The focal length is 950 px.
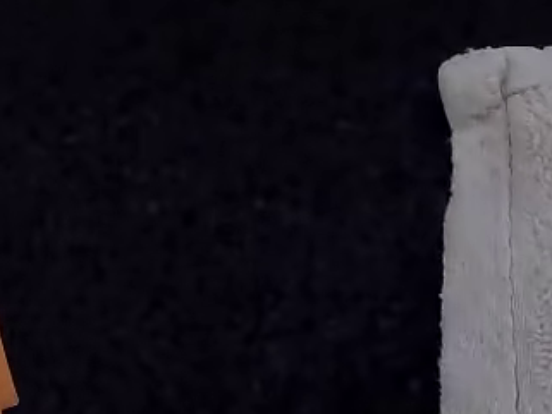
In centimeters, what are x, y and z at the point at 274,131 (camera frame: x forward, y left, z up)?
(17.9, 0.0, 1.4)

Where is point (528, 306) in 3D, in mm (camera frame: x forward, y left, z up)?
(162, -44, -18)

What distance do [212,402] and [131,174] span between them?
0.046 metres

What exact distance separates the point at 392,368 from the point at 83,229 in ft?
0.204

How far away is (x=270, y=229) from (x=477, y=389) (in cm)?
4.7

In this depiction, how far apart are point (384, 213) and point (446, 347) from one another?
28mm

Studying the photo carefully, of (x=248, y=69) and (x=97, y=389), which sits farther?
(x=248, y=69)

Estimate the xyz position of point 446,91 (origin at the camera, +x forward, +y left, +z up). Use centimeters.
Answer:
(17.8, -3.2, 2.2)

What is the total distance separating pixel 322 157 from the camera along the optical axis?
0.177m

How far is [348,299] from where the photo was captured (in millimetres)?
167

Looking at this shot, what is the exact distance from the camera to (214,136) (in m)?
0.179

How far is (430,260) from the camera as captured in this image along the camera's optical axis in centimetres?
16.9

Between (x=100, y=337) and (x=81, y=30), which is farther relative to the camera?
(x=81, y=30)

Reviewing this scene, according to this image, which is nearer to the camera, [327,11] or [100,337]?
[100,337]

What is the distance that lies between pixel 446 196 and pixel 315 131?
0.027 metres

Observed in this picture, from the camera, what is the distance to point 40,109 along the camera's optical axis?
0.184 m

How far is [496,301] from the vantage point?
0.163 meters

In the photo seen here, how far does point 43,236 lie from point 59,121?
0.024 m

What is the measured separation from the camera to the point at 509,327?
0.161 metres

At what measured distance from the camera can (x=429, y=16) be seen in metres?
0.187

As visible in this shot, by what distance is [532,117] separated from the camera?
0.172m
